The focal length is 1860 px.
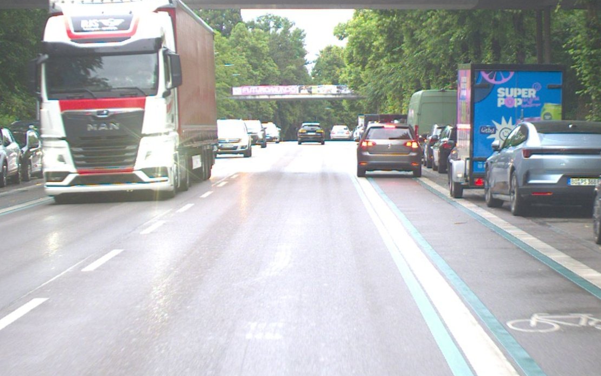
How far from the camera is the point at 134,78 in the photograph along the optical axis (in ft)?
125

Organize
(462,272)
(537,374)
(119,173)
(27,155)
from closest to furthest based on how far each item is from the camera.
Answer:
(537,374) < (462,272) < (119,173) < (27,155)

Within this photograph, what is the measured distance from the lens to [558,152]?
95.7 ft

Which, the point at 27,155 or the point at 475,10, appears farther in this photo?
the point at 475,10

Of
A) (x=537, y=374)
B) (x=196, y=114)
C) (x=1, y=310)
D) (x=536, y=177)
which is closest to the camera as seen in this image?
(x=537, y=374)

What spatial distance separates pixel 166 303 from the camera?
50.7 feet

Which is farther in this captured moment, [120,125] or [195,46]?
[195,46]

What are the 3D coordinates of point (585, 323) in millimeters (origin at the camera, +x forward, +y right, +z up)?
(14211, 2182, -1030)

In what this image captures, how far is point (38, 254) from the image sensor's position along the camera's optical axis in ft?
69.3

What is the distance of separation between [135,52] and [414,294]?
20638mm

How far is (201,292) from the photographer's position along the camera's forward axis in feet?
54.6

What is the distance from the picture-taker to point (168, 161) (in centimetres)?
3605

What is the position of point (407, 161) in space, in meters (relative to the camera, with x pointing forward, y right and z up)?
(49.05, 2.81, 0.68)

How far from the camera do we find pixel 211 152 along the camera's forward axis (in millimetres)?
46060

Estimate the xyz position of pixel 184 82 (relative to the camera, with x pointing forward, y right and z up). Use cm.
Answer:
(3621, -226, 204)

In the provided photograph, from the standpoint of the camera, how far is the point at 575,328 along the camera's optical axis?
45.3ft

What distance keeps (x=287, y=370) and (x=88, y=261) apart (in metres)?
8.71

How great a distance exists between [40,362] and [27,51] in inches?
2524

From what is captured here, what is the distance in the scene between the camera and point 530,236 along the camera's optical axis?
24663mm

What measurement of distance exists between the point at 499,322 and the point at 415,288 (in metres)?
2.99

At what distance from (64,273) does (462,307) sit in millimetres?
4859

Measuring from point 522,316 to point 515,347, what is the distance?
6.48 ft
